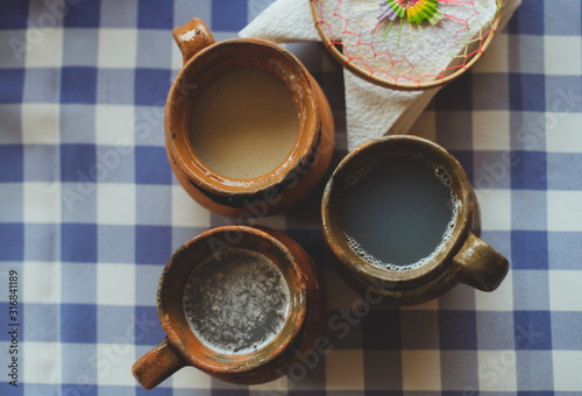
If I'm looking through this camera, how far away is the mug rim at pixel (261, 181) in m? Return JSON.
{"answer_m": 0.501}

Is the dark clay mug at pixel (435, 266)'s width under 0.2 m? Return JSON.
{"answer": true}

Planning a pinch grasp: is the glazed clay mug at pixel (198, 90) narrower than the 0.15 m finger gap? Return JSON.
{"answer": true}

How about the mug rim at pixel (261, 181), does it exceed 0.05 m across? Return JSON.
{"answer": true}

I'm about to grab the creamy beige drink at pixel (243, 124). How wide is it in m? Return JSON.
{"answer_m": 0.064}

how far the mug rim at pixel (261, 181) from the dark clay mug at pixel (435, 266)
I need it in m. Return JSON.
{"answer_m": 0.107}

